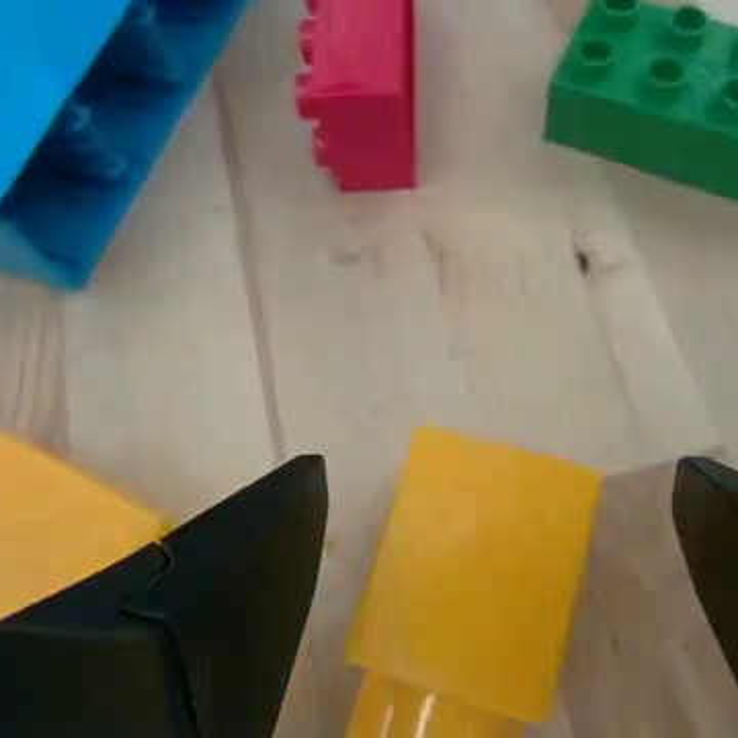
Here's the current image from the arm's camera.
What side-to-side motion aligns the claw with the large blue brick near (3,156) (millimeters)? Roughly is fine. Write numbers in words.
left: one hundred four millimetres
How far must the end effector move forward until its tips are level with the large blue brick near (3,156) (millimeters)? Roughly is fine. Write numbers in words.
forty-nine millimetres
Need to align with the small yellow plastic brick near (464,618): what's my horizontal and vertical correction (millimeters)? Roughly is fine. Write numbers in words.
left: seven millimetres, then down: fourteen millimetres
